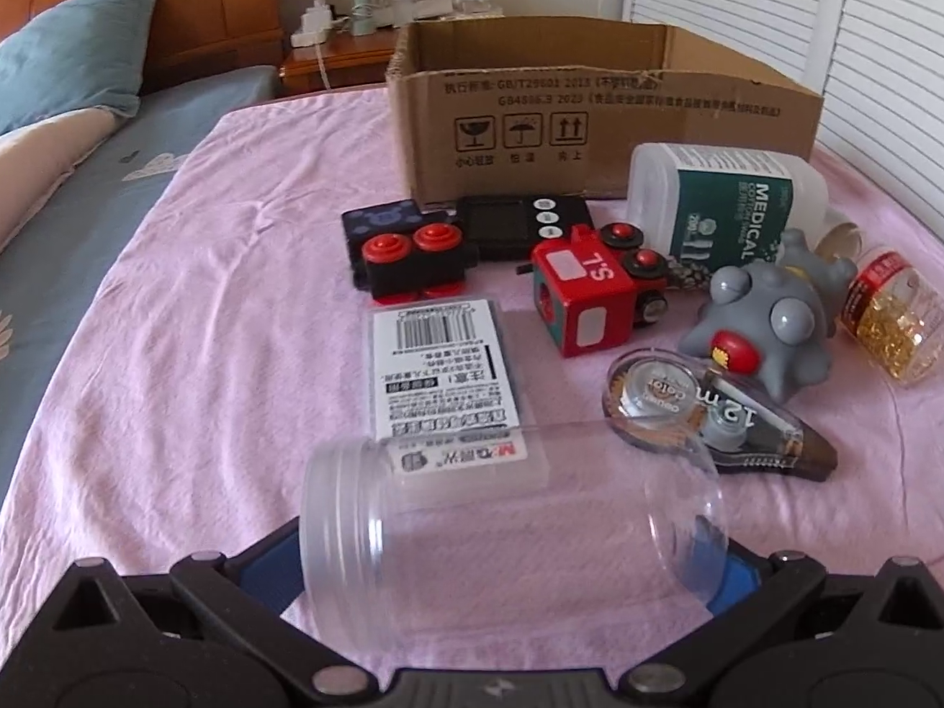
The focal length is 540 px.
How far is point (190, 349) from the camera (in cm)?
20.7
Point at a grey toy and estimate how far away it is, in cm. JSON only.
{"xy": [766, 319], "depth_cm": 17.2}
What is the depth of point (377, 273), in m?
0.207
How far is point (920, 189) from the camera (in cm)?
44.5
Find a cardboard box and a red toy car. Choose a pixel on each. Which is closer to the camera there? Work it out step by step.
Cardboard box: pixel (534, 104), depth ≈ 23.8 cm
Red toy car: pixel (598, 287), depth ≈ 18.7 cm
Compare the depths: 18.7 < 23.8
Answer: red toy car
